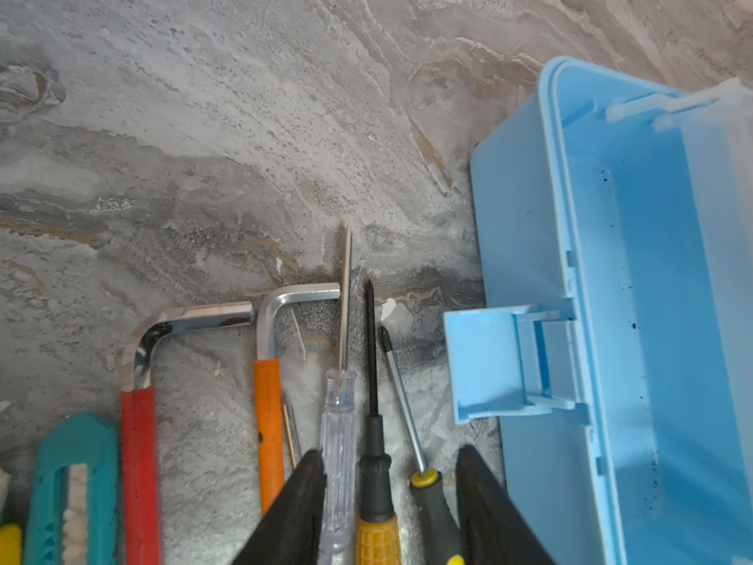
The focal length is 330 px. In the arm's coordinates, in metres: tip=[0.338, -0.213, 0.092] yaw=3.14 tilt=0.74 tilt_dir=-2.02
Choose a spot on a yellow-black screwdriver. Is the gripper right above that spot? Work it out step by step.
Yellow-black screwdriver: pixel (440, 530)
Going straight down, the gripper lands at: (329, 418)
Error right in the image ≈ 0.056 m
Error up in the image ≈ -0.053 m
Image right, in the arm's axes = (cos(yaw), sin(yaw)) = (cos(3.14), sin(3.14)) = (-1.000, 0.002)
Image up, in the arm's axes = (-sin(yaw), cos(yaw)) = (-0.002, -1.000)
Move = error right × image right + error up × image up = 0.056 × (-1.000, 0.002) + (-0.053) × (-0.002, -1.000) = (-0.056, 0.053) m
Goal = tip + move = (0.338, -0.213) + (-0.056, 0.053) = (0.282, -0.160) m
Length of the move = √((-0.056)² + 0.053²) = 0.077 m
Lined up (within 0.02 m)? 0.077 ≥ 0.02, so no
